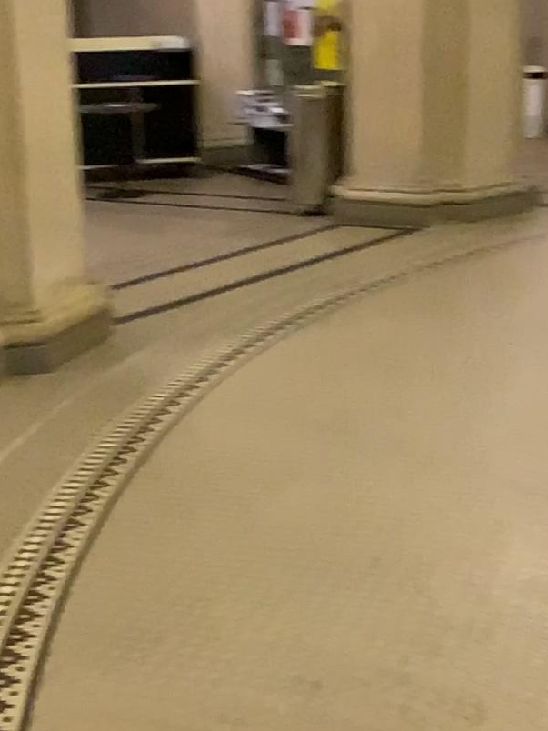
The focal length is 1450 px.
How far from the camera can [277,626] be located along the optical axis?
3.65 meters

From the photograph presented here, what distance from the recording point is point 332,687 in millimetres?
3319

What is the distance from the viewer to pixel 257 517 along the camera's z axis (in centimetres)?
440

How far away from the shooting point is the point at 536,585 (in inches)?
152

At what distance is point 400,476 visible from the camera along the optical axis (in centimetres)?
475
